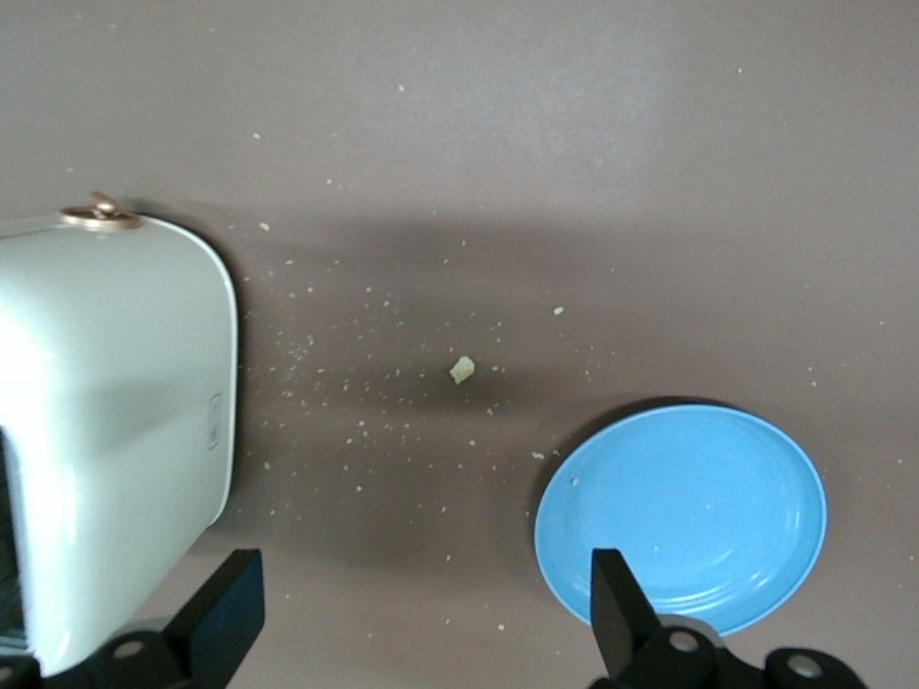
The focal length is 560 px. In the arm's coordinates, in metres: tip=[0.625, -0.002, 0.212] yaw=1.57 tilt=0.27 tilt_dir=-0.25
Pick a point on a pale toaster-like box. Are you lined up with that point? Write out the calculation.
Pale toaster-like box: pixel (99, 431)
Where the gripper would land: (470, 330)
Offset right in the image ≈ -0.158 m
Offset up in the image ≈ 0.000 m
Image right, in the arm's axes = (cos(yaw), sin(yaw)) = (cos(1.57), sin(1.57)) = (0.001, 1.000)
Image up, in the arm's axes = (-sin(yaw), cos(yaw)) = (-1.000, 0.001)
Move = offset right · image right + offset up · image up = -0.158 · (0.001, 1.000) + 0.000 · (-1.000, 0.001) = (0.000, -0.158) m
New position = tip + move = (0.625, -0.002) + (0.000, -0.158) = (0.625, -0.160) m
Length of the move = √(0.000² + (-0.158)²) = 0.158 m
Lined up (within 0.02 m)? 0.158 ≥ 0.02, so no
